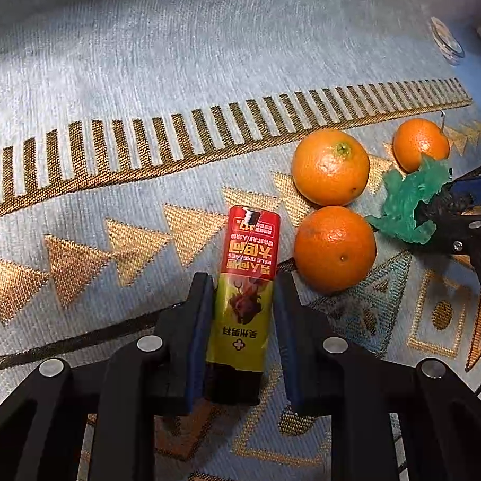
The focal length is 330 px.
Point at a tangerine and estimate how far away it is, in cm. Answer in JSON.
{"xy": [333, 241], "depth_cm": 12.0}
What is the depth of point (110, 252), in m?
0.123
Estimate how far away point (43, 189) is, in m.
0.113
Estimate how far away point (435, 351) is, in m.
0.142
